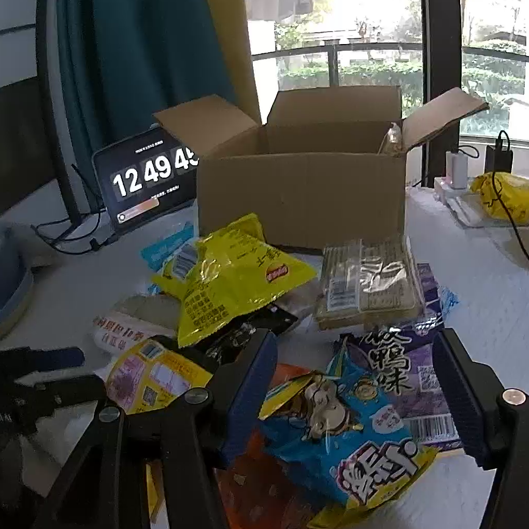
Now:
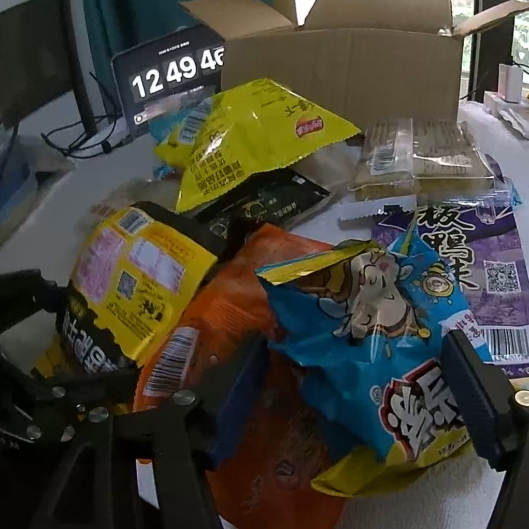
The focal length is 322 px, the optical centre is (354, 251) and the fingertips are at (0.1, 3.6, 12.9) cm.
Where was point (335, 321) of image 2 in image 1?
[301, 430]
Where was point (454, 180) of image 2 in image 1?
[391, 311]
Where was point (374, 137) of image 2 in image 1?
[330, 264]
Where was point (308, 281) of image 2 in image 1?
[280, 409]
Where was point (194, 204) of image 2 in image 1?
[192, 339]
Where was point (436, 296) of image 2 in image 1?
[365, 399]
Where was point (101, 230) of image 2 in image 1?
[127, 357]
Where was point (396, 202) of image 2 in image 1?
[348, 330]
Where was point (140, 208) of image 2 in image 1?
[157, 340]
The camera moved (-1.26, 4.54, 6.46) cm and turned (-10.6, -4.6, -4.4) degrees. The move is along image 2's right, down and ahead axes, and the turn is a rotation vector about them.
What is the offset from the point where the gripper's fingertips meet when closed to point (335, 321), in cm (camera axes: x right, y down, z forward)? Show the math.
In image 1: (301, 430)
Lens distortion: too large to triangulate
Depth by eye ≈ 10.6 cm
Right of the camera = (x - centre x) · depth / focal length = (335 - 354) · 10.6 / 322 = -0.6 cm
Down from the camera = (y - centre y) · depth / focal length = (321 - 251) · 10.6 / 322 = 2.3 cm
Offset = (right, down, depth) - fingertips = (-0.6, 2.3, 10.6) - (0.1, 3.6, 12.9) = (-0.7, -1.3, -2.3) cm
Between the fingers? no
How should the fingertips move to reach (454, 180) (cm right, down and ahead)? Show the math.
In image 1: (391, 311)
Lens distortion: small
With the camera's turn undone = (391, 311) rotated by (10.6, 4.6, 4.4) degrees = (414, 255)
Disparity in y = 255 - 180 = 75 px
Pixels from centre = 255 - 251 = 4 px
Depth = (focal length · move down - pixels from centre · move ahead) / disparity = (322 · 4.54 - 4 · 6.46) / 75 = (1461.88 - 25.84) / 75 = 1436.04 / 75 = 19.1 cm
Right of the camera ≈ 6.3 cm
Down from the camera ≈ -4.5 cm
Offset = (right, down, depth) - fingertips = (6.3, -4.5, 19.1) - (0.1, 3.6, 12.9) = (6.2, -8.1, 6.2) cm
Between the fingers? no
